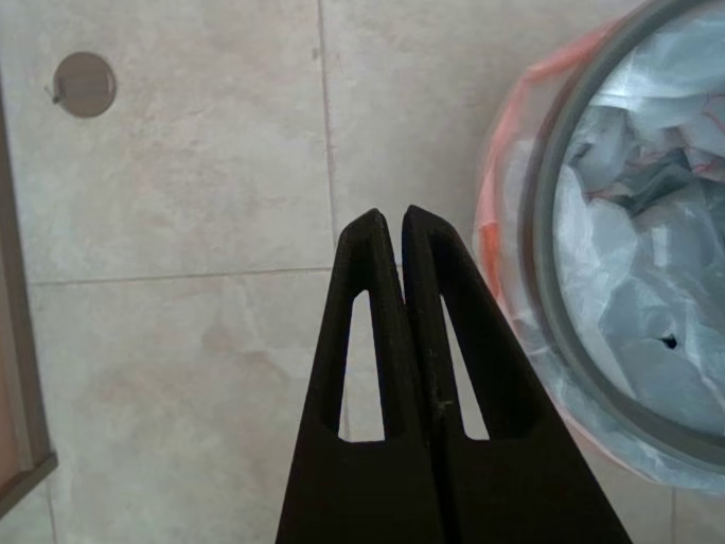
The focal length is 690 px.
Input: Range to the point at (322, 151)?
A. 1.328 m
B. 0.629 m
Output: B
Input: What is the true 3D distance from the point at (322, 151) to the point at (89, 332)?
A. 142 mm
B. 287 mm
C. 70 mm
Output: B
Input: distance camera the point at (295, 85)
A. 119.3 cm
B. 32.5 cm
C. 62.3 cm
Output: C
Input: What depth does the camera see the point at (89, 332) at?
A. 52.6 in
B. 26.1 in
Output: B
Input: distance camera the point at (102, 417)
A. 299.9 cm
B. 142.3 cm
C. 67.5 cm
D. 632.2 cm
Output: C
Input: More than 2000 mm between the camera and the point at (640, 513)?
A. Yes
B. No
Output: B
